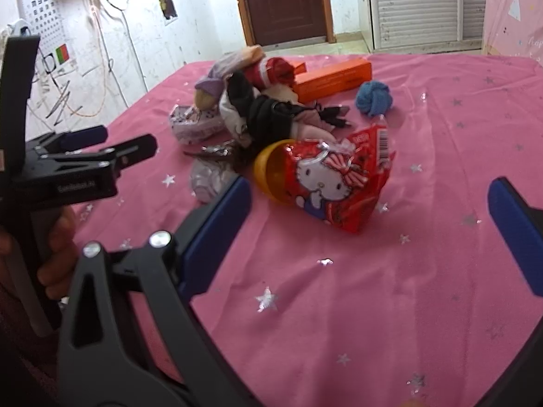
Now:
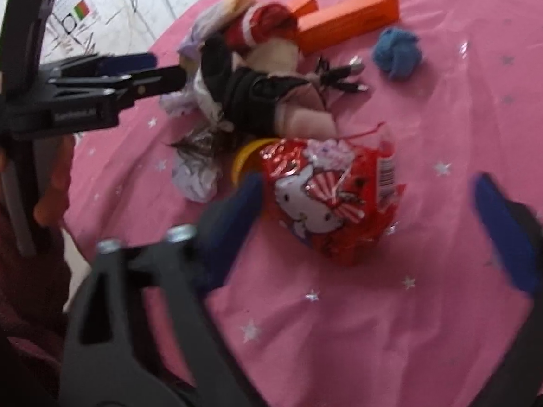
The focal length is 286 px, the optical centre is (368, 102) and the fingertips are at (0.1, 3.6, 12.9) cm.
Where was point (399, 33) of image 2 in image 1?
[376, 83]
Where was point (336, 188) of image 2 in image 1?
[346, 163]
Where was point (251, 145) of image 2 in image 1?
[273, 145]
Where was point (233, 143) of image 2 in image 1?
[248, 153]
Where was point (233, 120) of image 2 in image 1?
[252, 133]
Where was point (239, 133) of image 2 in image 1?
[258, 144]
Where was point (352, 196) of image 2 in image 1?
[358, 167]
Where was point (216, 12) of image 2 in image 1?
[236, 58]
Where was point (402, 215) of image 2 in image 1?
[389, 198]
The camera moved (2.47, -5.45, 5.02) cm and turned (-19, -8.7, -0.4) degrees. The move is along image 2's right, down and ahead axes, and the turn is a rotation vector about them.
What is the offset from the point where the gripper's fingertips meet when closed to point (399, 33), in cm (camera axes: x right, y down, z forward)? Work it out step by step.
In image 1: (376, 83)
Lens distortion: small
With the camera's turn undone = (376, 83) rotated by (19, 8.7, 0.4) degrees = (423, -19)
Disparity in y = -19 - 33 = -52 px
Pixels from centre = -19 - 102 = -121 px
Depth = (focal length * move down - pixels from centre * move ahead) / disparity = (286 * (-5.45) - (-121) * 5.02) / (-52) = (-1558.7 - (-607.42)) / (-52) = -951.28 / (-52) = 18.3 cm
Right of the camera = (x - centre x) * depth / focal length = (399 - 368) * 18.3 / 286 = 2.0 cm
Down from the camera = (y - centre y) * depth / focal length = (33 - 102) * 18.3 / 286 = -4.4 cm
From the fingertips = (right, down, depth) - fingertips = (2.0, -4.4, 18.3) - (0.1, 3.6, 12.9) = (1.9, -8.0, 5.4) cm
Between the fingers? no
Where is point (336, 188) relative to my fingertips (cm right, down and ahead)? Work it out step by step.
In image 1: (346, 163)
Lens distortion: small
With the camera's turn undone = (346, 163) rotated by (19, 8.7, 0.4) degrees = (390, 67)
Disparity in y = 67 - 188 = -121 px
Pixels from centre = 67 - 102 = -35 px
Depth = (focal length * move down - pixels from centre * move ahead) / disparity = (286 * (-5.45) - (-35) * 5.02) / (-121) = (-1558.7 - (-175.7)) / (-121) = -1383 / (-121) = 11.4 cm
Right of the camera ≈ -1.3 cm
Down from the camera ≈ 3.6 cm
From the fingertips = (right, down, depth) - fingertips = (-1.3, 3.6, 11.4) - (0.1, 3.6, 12.9) = (-1.4, 0.0, -1.5) cm
Between the fingers? yes
